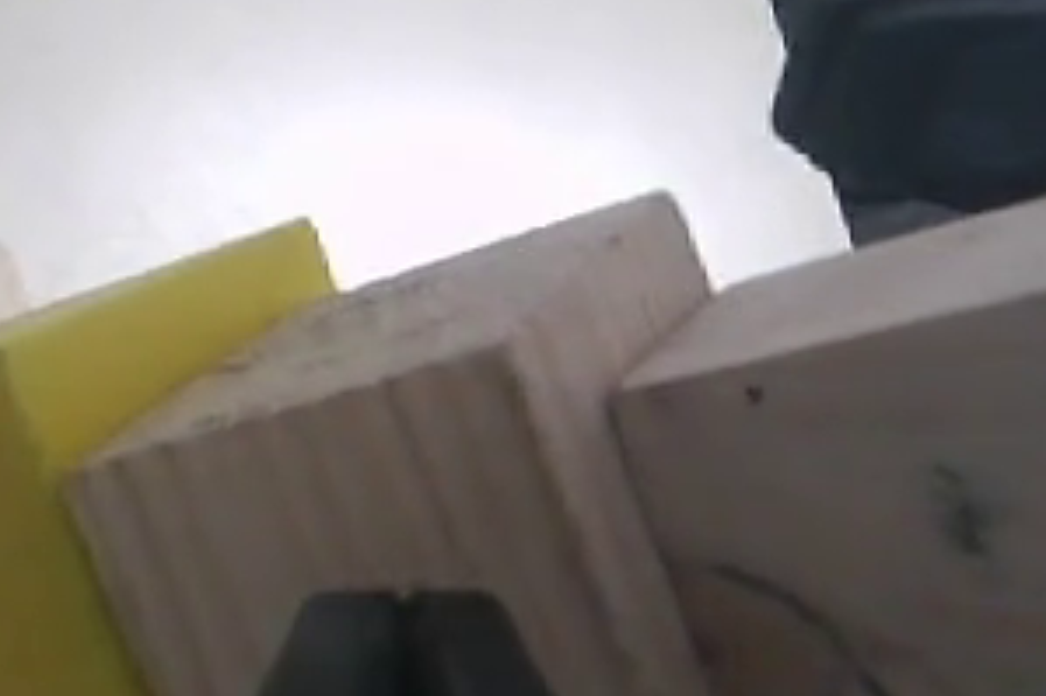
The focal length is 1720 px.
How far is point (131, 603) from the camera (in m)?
0.16
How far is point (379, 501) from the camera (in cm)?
14.7
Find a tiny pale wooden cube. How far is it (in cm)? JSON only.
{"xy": [418, 435], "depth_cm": 14.4}
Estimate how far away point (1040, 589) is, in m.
0.14
